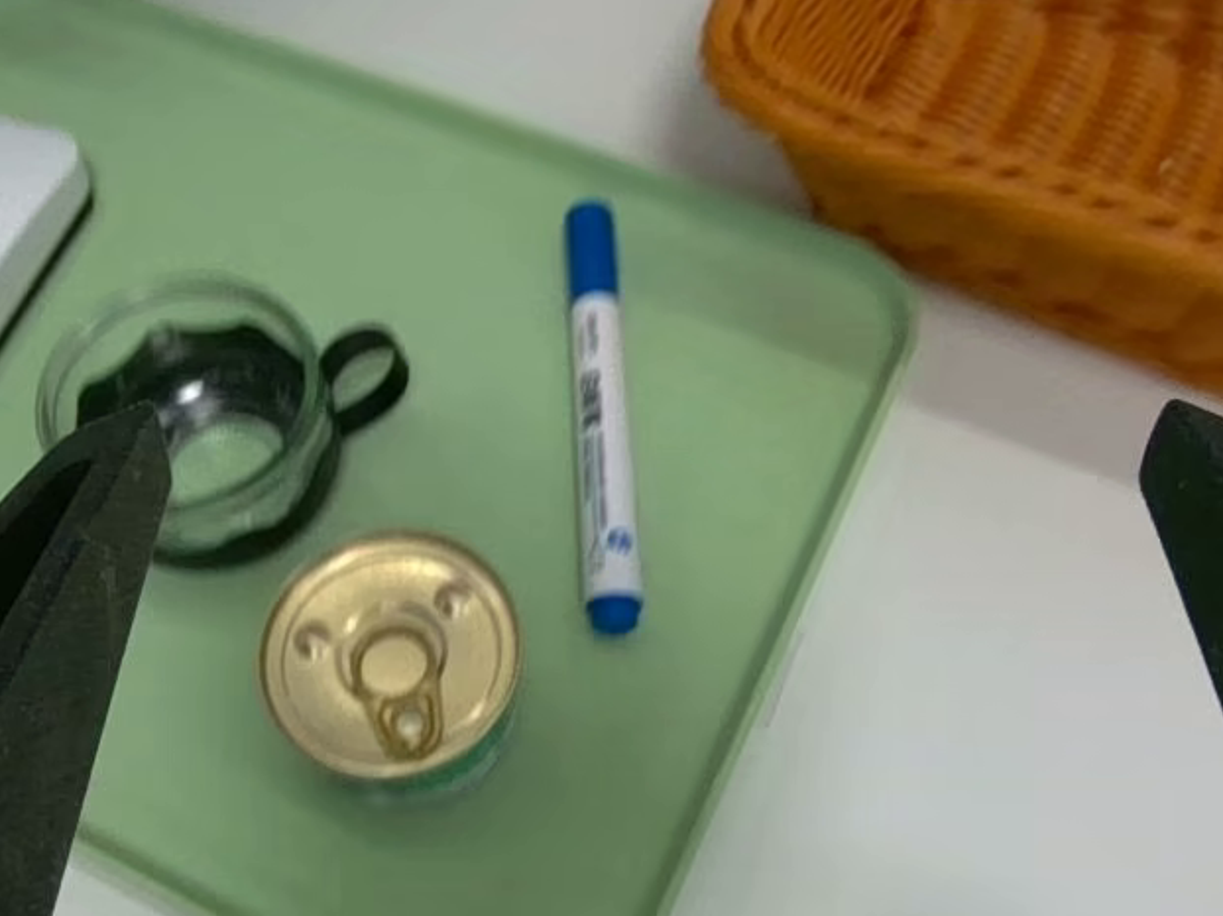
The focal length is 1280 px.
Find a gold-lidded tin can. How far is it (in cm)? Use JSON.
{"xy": [396, 631], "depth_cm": 32.2}
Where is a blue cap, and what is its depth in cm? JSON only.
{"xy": [586, 219], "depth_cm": 40.6}
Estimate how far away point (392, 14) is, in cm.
48.2
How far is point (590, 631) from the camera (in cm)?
35.8
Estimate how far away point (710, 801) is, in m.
0.329
